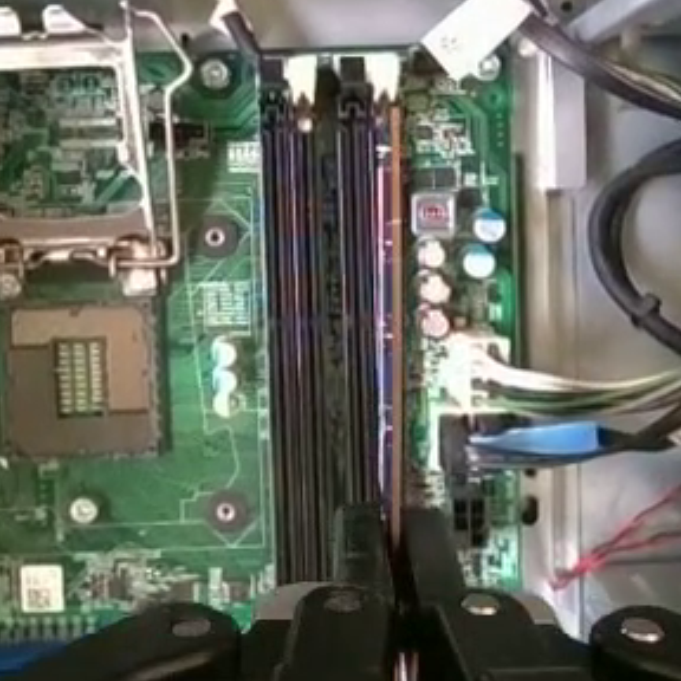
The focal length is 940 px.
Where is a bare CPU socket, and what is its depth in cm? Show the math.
Position in the image: (76, 381)
Endpoints: (5, 381), (157, 381)
Apparent span = 157 − 5 = 152 px
Physical span ≈ 4.0 cm
Distance = focal length × physical span / apparent span = 940 × 4.0 / 152 = 24.7 cm
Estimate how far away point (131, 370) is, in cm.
24.9
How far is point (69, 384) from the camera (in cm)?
25.0
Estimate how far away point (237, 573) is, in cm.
25.5
